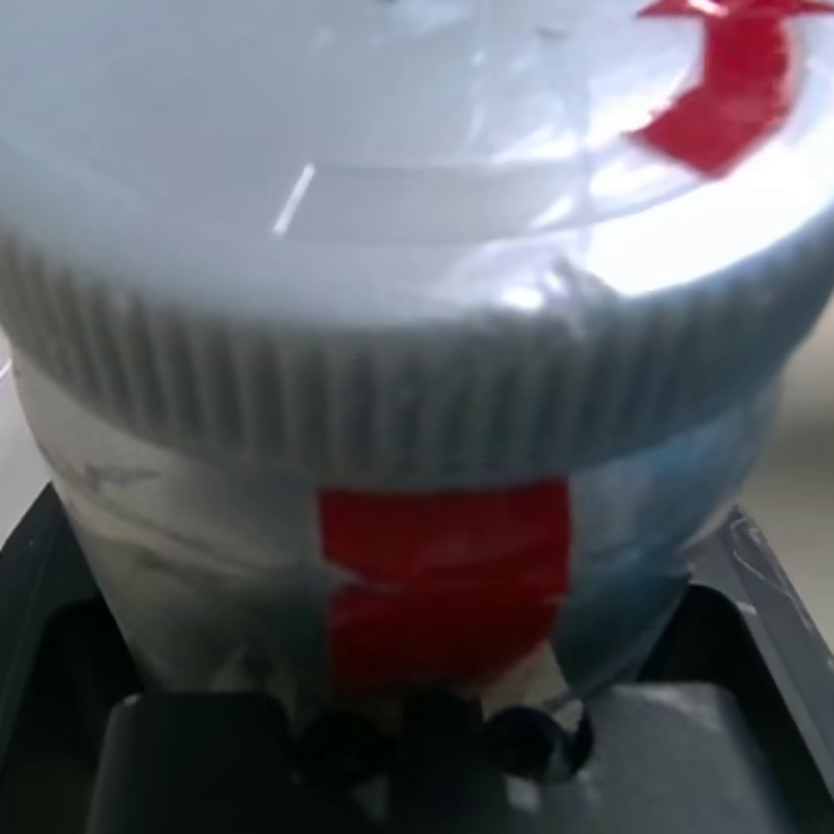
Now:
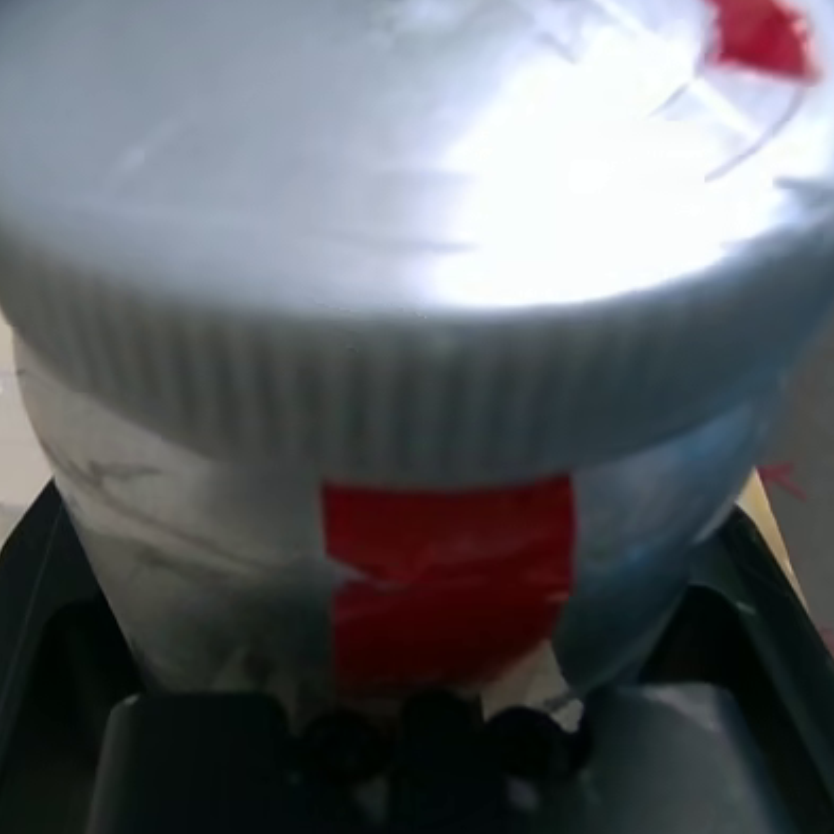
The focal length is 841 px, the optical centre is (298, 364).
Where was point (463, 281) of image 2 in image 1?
moved
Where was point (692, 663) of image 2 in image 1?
on the gripper
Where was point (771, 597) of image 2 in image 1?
on the gripper
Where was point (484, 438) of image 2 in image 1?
on the gripper
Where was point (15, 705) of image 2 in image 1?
on the gripper
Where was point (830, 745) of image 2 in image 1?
on the gripper
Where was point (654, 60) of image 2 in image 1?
moved
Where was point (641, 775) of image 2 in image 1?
on the gripper
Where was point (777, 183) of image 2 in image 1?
moved
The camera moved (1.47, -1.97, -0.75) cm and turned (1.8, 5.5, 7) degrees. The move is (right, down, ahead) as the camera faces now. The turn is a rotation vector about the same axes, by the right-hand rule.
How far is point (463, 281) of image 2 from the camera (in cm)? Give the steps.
In image 1: it moved, so can't triangulate
Depth ≈ 4.4 cm
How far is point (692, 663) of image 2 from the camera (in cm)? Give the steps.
In image 1: it moves with the camera, so can't triangulate
Depth ≈ 8.0 cm
